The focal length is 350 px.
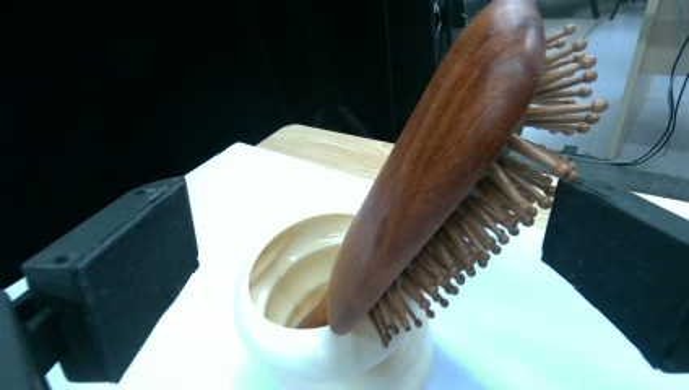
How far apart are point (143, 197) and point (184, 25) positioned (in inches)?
46.49

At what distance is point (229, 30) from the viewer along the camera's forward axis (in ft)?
3.708

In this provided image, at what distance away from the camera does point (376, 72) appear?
133.0cm

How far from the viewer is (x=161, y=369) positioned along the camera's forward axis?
0.898 feet

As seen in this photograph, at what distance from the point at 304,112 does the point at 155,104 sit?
1.638 ft

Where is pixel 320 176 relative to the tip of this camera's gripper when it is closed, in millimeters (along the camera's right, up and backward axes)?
(-37, 29, -325)

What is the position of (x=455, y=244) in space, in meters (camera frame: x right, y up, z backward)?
(0.031, -0.014, -0.098)

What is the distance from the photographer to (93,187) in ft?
3.583

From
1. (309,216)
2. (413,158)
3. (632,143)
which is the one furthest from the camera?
(632,143)

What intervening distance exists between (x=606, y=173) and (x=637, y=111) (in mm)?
341

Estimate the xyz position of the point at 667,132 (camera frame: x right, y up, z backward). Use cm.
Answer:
(120.3, 23.2, -130.7)

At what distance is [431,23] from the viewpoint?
4.439 ft

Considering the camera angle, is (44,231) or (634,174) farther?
(634,174)

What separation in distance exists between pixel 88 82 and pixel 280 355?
3.688 ft

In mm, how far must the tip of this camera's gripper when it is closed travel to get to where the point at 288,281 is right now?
117

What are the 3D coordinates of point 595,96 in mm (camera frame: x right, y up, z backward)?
(1242, 484, -1730)

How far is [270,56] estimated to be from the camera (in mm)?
1194

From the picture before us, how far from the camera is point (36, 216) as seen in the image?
103.5 cm

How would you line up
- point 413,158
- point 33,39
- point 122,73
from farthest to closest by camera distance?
point 122,73 > point 33,39 > point 413,158

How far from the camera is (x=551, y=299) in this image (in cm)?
24.6

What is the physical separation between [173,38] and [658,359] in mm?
1238

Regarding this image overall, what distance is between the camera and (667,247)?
0.209 feet

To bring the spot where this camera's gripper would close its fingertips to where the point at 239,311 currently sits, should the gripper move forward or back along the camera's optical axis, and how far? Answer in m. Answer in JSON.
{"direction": "forward", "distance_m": 0.069}

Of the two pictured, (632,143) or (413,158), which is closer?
(413,158)

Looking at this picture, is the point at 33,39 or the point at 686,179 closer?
the point at 33,39

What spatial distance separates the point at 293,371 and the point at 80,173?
1.190 metres

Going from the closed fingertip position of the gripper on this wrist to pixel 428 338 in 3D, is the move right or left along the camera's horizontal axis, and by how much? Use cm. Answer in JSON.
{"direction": "right", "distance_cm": 4.4}
